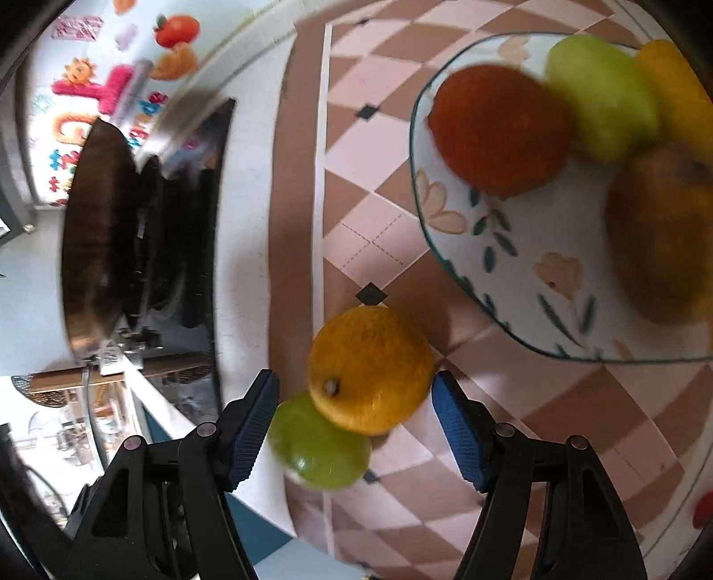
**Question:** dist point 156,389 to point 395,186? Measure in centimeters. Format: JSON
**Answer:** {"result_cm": 50.5}

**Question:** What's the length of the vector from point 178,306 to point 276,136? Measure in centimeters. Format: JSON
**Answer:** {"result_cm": 22.3}

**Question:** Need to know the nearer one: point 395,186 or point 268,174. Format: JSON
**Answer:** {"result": "point 395,186"}

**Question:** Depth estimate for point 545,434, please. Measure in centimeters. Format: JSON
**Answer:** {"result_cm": 10.1}

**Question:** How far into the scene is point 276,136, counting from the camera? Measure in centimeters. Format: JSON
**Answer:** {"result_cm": 19.0}

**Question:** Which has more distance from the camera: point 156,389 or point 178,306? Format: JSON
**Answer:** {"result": "point 156,389"}

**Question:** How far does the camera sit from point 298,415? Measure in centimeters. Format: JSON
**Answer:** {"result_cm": 12.6}

